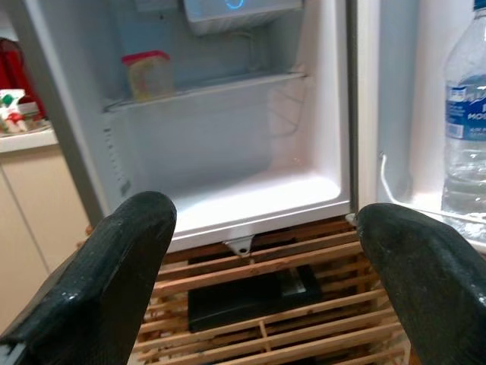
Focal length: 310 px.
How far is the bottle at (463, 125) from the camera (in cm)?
28.9
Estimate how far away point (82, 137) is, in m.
0.396
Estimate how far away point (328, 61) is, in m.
0.436
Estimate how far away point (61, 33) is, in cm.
38.7
